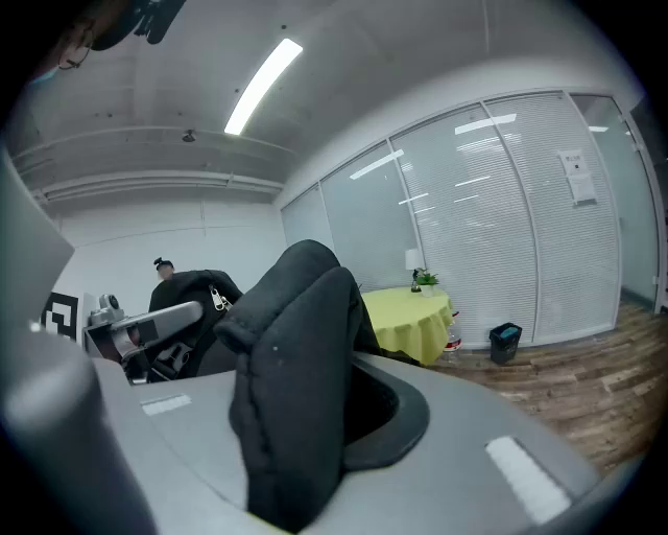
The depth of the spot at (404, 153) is 145.2 centimetres.
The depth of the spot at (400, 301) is 124.2 centimetres.
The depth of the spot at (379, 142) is 158.0 centimetres.
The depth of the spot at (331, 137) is 197.1 centimetres.
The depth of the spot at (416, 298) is 120.0 centimetres.
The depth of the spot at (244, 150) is 213.9 centimetres.
